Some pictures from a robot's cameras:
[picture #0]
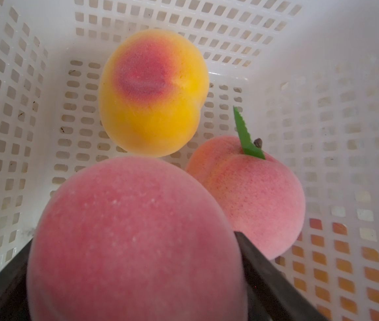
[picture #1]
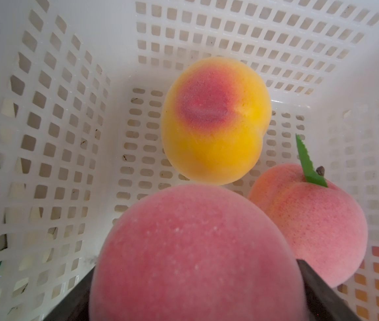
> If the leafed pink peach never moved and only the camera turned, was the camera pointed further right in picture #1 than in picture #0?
no
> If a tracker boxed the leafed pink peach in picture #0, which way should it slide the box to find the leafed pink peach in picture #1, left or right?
right
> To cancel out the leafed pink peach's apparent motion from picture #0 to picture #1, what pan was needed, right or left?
right
